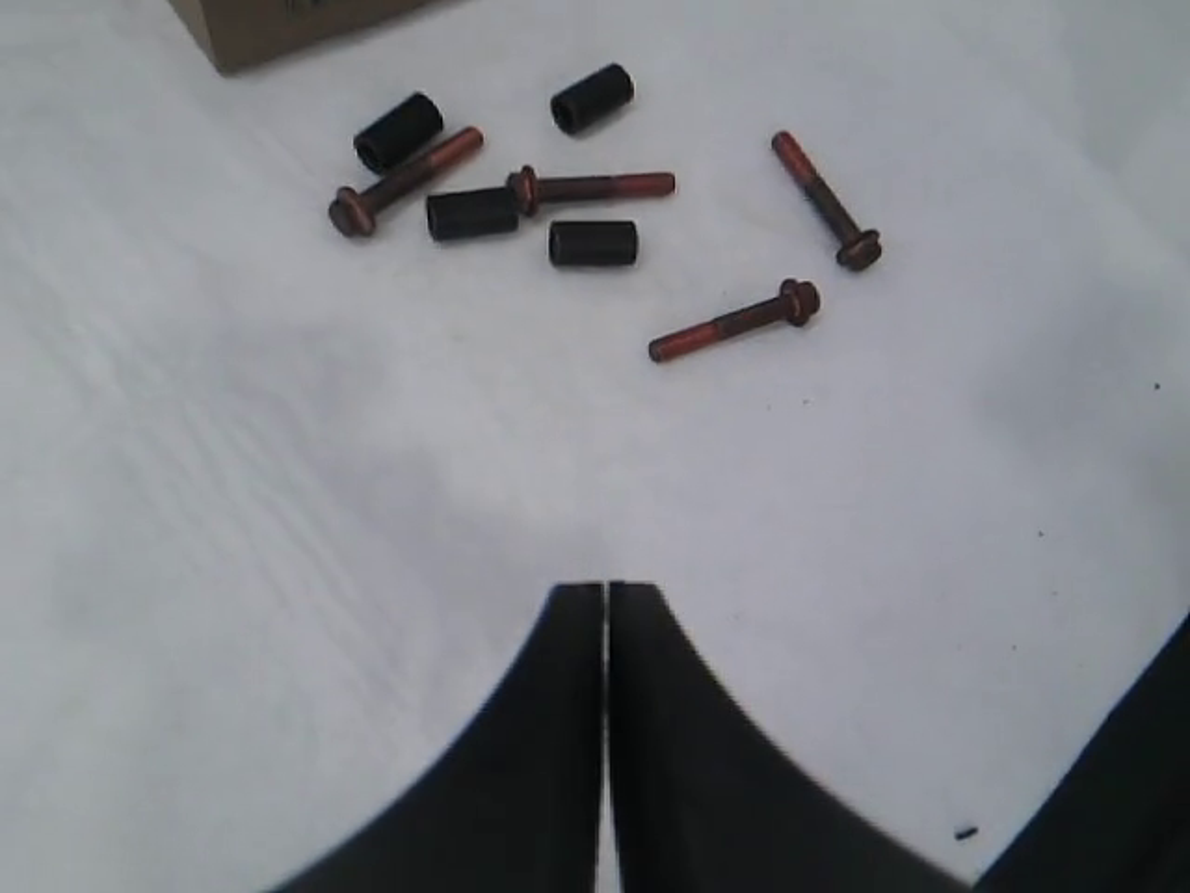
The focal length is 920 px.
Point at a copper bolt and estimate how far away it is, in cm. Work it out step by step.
Location: (800, 302)
Opposite edges: (656, 338), (818, 296)
Span in pixels = √((818 − 656)² + (338 − 296)²) = 167 px
True span ≈ 7.0 cm
Depth = focal length × true span ÷ span in pixels = 920 × 7.0 ÷ 167 = 38.6 cm
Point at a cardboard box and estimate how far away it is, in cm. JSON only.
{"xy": [242, 32], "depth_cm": 36.3}
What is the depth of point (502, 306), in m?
0.362
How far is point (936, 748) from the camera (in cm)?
31.9
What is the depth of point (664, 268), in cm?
38.1
